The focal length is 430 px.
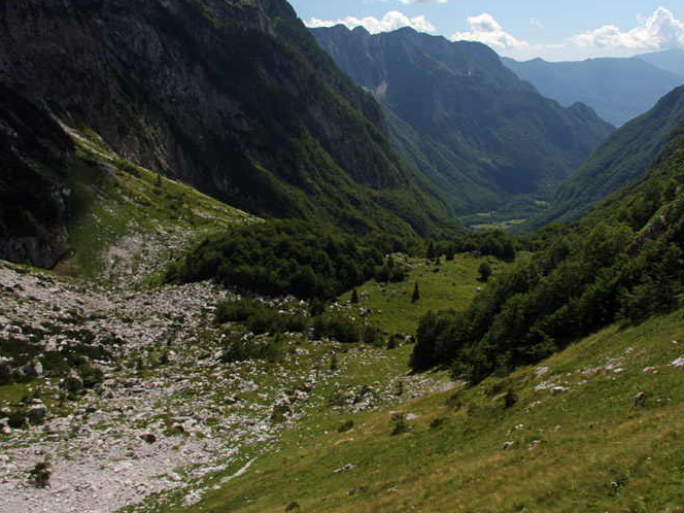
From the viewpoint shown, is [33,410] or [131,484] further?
[33,410]

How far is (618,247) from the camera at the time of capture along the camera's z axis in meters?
50.6

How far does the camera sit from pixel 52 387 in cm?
4686

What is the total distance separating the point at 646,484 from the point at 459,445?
556 inches

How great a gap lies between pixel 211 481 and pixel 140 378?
2528 cm

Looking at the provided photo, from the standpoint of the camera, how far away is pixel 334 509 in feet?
71.5

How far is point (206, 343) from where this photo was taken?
68.1 m

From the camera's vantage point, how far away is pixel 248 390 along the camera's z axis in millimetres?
54358

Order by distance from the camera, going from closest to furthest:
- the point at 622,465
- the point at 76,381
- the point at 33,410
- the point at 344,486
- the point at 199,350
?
the point at 622,465 → the point at 344,486 → the point at 33,410 → the point at 76,381 → the point at 199,350

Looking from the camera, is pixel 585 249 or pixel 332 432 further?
pixel 585 249

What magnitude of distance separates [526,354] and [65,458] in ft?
133

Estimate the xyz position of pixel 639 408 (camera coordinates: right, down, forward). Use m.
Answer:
(13.84, 7.05, 19.28)

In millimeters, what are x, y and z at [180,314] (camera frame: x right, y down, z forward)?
(-28370, 10229, 77886)

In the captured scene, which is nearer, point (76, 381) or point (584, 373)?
point (584, 373)

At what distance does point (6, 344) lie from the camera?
50059 millimetres

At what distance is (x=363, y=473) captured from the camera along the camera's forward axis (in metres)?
27.4

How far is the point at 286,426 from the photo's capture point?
151ft

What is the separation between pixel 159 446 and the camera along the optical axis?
39.2 metres

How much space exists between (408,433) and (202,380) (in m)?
32.8

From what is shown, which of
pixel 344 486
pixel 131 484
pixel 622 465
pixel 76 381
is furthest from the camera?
pixel 76 381

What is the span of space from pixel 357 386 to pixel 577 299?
28604mm

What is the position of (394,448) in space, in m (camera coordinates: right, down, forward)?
(3.65, 13.15, 29.62)

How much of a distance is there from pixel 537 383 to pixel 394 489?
15052 mm
